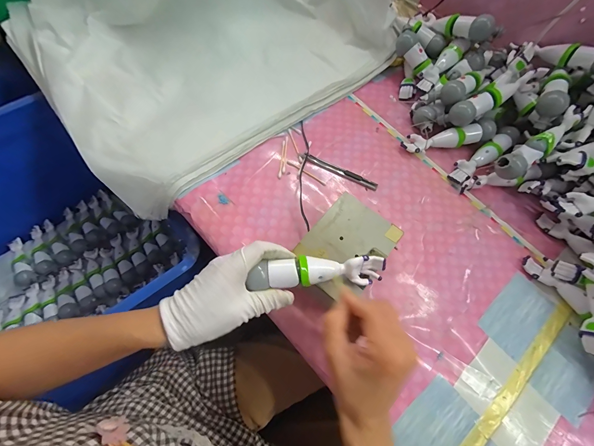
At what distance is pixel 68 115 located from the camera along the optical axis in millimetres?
451

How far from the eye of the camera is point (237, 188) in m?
0.424

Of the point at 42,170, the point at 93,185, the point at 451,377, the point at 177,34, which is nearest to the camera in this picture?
the point at 451,377

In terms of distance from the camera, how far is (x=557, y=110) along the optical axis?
0.406 meters

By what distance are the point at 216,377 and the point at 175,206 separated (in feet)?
0.867

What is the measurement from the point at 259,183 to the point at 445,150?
0.322m

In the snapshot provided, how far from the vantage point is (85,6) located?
534 millimetres

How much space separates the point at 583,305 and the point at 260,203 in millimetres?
446

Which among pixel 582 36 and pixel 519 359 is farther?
pixel 582 36

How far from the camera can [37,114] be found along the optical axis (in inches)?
21.95

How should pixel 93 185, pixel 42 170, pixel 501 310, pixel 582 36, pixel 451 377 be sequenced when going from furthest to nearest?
1. pixel 93 185
2. pixel 42 170
3. pixel 582 36
4. pixel 501 310
5. pixel 451 377

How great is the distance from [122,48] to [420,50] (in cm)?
54.2

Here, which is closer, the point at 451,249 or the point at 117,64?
the point at 451,249

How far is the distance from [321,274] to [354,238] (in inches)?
2.98

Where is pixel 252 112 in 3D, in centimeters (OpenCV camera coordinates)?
(-7.2, -18.1, 46.5)

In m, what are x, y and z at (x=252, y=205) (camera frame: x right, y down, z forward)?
(-0.064, -0.025, 0.410)

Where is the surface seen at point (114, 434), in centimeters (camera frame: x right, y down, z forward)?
(-14.8, 17.1, 23.0)

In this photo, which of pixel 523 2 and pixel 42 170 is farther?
pixel 42 170

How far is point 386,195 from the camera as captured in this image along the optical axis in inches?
17.14

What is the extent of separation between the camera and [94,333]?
265mm

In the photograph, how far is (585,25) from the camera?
0.430 metres

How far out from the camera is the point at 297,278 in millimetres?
296

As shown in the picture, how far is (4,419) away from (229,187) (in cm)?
31.9
